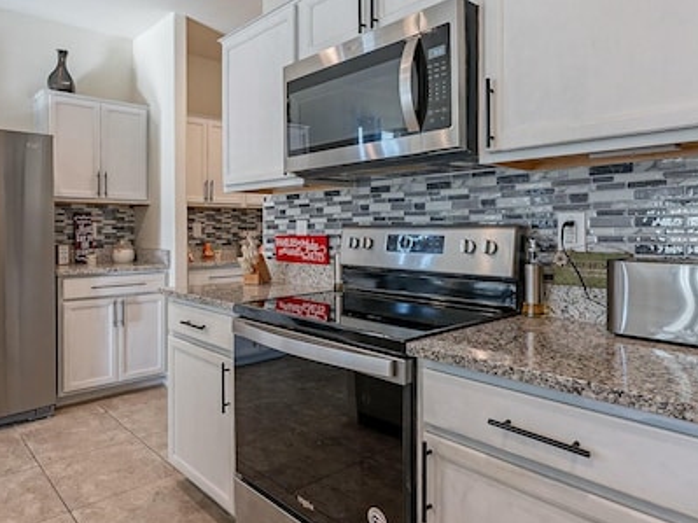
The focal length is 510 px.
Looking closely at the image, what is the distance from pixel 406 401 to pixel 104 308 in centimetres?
266

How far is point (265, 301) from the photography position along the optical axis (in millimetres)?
1834

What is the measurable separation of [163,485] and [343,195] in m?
1.53

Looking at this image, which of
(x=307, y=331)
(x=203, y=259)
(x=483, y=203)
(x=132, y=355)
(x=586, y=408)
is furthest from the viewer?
(x=203, y=259)

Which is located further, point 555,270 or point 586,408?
point 555,270

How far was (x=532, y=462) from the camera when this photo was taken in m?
1.08

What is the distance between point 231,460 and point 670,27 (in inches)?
71.3

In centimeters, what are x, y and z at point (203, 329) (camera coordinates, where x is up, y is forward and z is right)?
(-26, 195, -57)

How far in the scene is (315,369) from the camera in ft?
4.83

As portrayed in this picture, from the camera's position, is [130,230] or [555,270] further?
[130,230]

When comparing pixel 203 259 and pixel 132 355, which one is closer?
pixel 132 355

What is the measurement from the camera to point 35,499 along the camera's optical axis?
2.09 meters

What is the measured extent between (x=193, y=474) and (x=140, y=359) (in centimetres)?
160

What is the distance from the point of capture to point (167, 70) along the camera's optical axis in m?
3.51

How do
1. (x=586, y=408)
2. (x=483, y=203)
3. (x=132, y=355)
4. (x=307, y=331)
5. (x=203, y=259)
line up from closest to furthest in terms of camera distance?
(x=586, y=408)
(x=307, y=331)
(x=483, y=203)
(x=132, y=355)
(x=203, y=259)

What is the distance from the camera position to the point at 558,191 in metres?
1.61

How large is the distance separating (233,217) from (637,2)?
368cm

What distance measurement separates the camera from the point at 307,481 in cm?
155

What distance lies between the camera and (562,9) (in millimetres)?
1299

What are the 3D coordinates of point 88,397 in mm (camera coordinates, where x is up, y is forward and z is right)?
(-916, 3300, -1758)

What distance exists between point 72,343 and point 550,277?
2.83 m

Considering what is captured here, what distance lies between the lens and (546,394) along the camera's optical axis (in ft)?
3.44

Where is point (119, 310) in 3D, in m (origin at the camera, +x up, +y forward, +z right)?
(-0.33, 3.31, -1.56)
